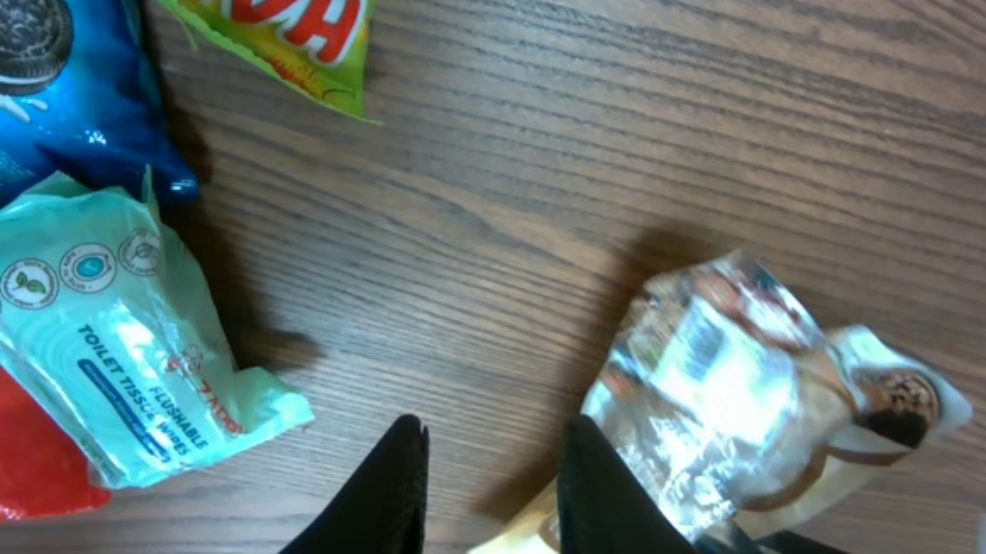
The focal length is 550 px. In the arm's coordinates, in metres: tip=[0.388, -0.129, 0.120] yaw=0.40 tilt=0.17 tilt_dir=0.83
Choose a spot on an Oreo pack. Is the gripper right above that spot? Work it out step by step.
Oreo pack: at (49, 72)
Going straight down, the gripper lands at: (433, 214)
Gap right in the image ≈ -0.102 m
Gap up in the image ≈ 0.056 m
Image right, in the arm's axes = (cos(yaw), sin(yaw)) = (cos(0.40), sin(0.40)) = (0.921, 0.389)
Image up, in the arm's axes = (-sin(yaw), cos(yaw)) = (-0.389, 0.921)
Move = gap right × image right + gap up × image up = -0.102 × (0.921, 0.389) + 0.056 × (-0.389, 0.921) = (-0.116, 0.012) m
New position = tip + move = (0.388, -0.129) + (-0.116, 0.012) = (0.272, -0.117) m
Distance to move = √((-0.116)² + 0.012²) = 0.117 m
Lined up (within 0.02 m)? 0.117 ≥ 0.02, so no
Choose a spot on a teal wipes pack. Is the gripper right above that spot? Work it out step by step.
Teal wipes pack: at (75, 277)
Going straight down, the gripper lands at: (433, 214)
Gap right in the image ≈ -0.105 m
Gap up in the image ≈ 0.002 m
Image right, in the arm's axes = (cos(yaw), sin(yaw)) = (cos(0.40), sin(0.40)) = (0.921, 0.389)
Image up, in the arm's axes = (-sin(yaw), cos(yaw)) = (-0.389, 0.921)
Move = gap right × image right + gap up × image up = -0.105 × (0.921, 0.389) + 0.002 × (-0.389, 0.921) = (-0.097, -0.039) m
New position = tip + move = (0.388, -0.129) + (-0.097, -0.039) = (0.291, -0.168) m
Distance to move = √((-0.097)² + (-0.039)²) = 0.105 m
Lined up (within 0.02 m)? 0.105 ≥ 0.02, so no
